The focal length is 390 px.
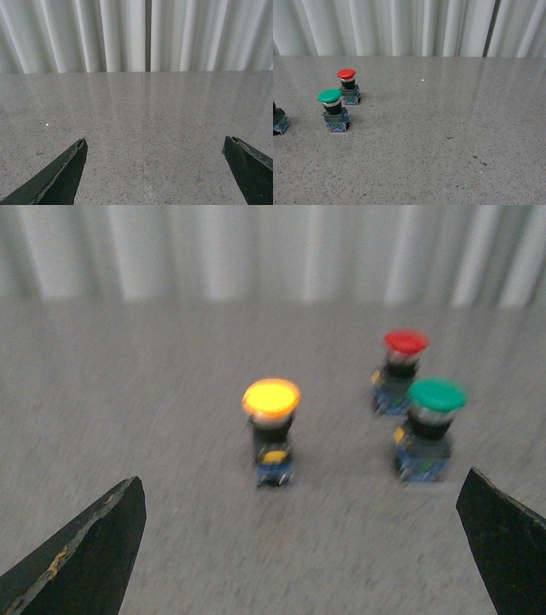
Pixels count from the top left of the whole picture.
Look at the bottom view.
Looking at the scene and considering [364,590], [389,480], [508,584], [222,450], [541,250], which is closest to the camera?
[508,584]

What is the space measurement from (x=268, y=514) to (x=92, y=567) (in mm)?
207

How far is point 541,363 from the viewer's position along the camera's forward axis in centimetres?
46.9

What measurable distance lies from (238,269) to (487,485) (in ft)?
2.04

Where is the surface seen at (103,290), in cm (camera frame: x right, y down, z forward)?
(-31.2, -22.0, 69.6)

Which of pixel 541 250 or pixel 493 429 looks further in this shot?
pixel 541 250

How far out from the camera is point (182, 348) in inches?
19.68

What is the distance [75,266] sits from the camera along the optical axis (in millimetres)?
651

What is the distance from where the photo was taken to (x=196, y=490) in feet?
0.96

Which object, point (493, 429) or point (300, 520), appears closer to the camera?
point (300, 520)

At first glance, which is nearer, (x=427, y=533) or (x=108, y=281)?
(x=427, y=533)

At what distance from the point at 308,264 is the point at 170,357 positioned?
293 millimetres

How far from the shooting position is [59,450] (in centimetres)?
32.7

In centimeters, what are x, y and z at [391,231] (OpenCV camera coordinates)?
(18.7, -28.2, 60.9)

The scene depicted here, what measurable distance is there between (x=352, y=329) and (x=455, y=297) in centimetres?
23.5

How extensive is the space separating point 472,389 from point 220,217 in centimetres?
44.3

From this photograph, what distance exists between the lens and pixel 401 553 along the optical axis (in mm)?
248

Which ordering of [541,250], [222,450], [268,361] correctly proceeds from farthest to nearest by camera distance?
[541,250]
[268,361]
[222,450]

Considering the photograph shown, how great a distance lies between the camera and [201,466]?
315 millimetres

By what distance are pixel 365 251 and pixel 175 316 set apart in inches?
12.92

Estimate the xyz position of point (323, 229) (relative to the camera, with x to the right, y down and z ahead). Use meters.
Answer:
(0.078, -0.281, 0.599)

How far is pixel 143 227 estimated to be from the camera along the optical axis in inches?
24.06

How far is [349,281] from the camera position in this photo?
66.5 centimetres
